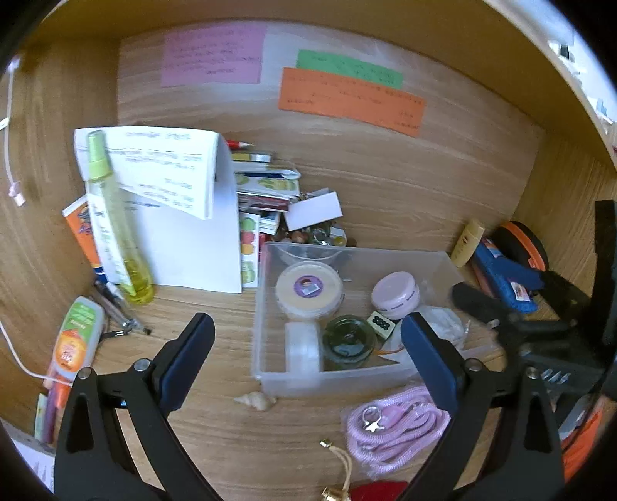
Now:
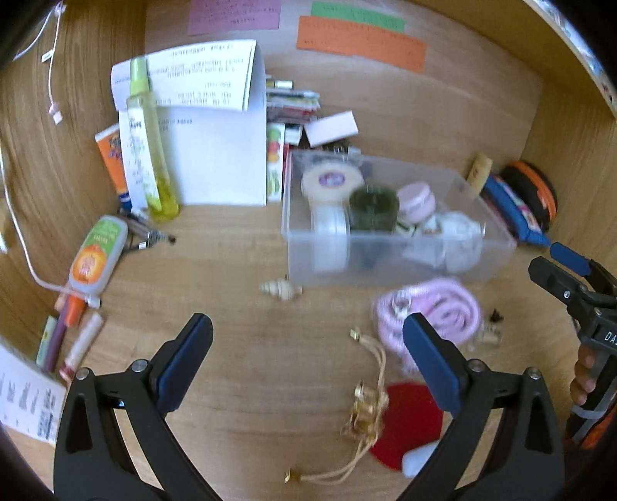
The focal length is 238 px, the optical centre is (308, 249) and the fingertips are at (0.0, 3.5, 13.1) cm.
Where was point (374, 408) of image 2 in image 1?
out of view
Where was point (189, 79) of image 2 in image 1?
[148, 169]
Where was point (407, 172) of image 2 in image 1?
[390, 259]
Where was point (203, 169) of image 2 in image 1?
[174, 255]
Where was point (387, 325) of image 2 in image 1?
[356, 439]
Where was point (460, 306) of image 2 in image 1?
[433, 410]
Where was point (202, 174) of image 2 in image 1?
[174, 256]
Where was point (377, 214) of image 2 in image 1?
[352, 345]
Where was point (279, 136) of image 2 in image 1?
[253, 226]
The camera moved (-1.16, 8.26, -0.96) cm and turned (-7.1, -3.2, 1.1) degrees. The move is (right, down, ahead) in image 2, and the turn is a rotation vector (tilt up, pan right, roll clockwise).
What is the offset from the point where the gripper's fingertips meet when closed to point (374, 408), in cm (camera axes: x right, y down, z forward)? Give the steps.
Match in image 1: out of view, so can't triangulate
Estimated depth ≈ 13.0 cm
Right of the camera ≈ 4.4 cm
Down from the camera ≈ 10.8 cm
From the fingertips = (right, down, depth) - fingertips = (4.4, 10.8, 13.0) - (0.0, 3.5, 13.1) = (4.4, 7.3, -0.1) cm
Between the fingers? no
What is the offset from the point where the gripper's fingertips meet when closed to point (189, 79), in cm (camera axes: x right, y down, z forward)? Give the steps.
Match in image 1: (148, 169)
Lens distortion: too large to triangulate
Estimated depth ≈ 16.7 cm
Right of the camera ≈ -11.7 cm
Down from the camera ≈ -16.8 cm
From the fingertips = (right, down, depth) - fingertips = (-11.7, -16.8, 16.7) - (0.0, 3.5, 13.1) = (-11.7, -20.3, 3.6) cm
Between the fingers? no
